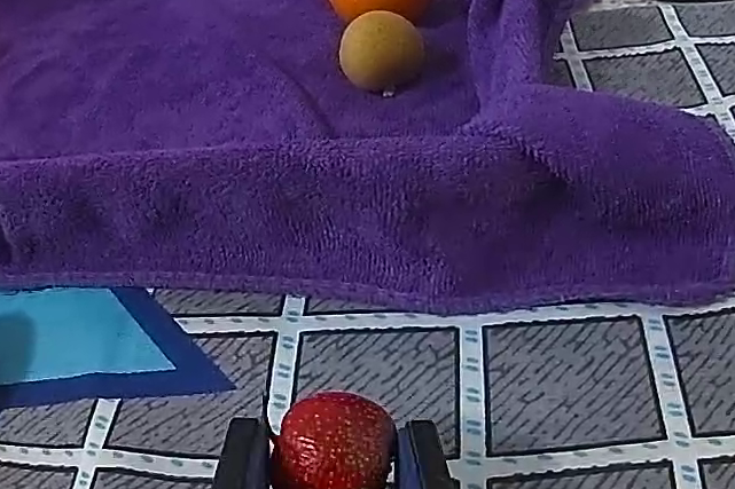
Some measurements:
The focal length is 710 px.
Rebuilding this photo as paper cutout layers, should the strawberry seen at column 333, row 455 be placed behind the greenish-brown fruit seen at column 381, row 49?
=> no
If you convert top-origin pixel y to y-up coordinates using y' = height - y, which has the smaller y', the strawberry seen at column 333, row 455 or the greenish-brown fruit seen at column 381, row 49?
=> the strawberry
If a photographer sorted just the greenish-brown fruit seen at column 381, row 49 and the strawberry seen at column 333, row 455 into near and far layers, would the greenish-brown fruit seen at column 381, row 49 go in the foreground or the background?
=> the background
If a horizontal line swept up the image from its bottom edge, which would it touch first, the greenish-brown fruit seen at column 381, row 49 or the strawberry seen at column 333, row 455?
=> the strawberry
